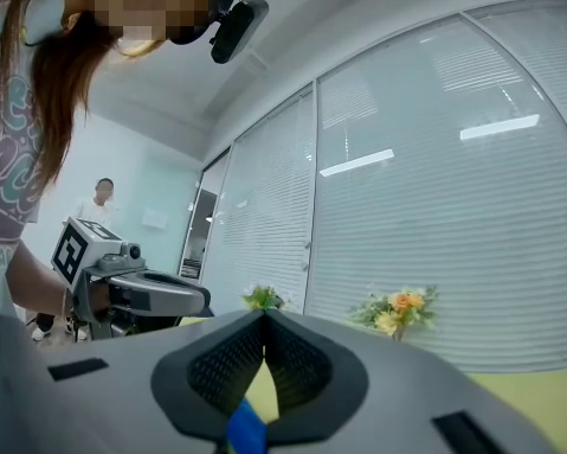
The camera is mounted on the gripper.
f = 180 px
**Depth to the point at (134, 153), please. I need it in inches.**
around 72in

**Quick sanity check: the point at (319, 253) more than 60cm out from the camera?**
yep

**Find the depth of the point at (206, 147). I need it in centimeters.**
around 256cm

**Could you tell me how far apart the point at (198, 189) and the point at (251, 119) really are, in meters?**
around 1.32m

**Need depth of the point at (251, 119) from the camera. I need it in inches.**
around 65in

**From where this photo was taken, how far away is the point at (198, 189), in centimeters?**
around 239cm

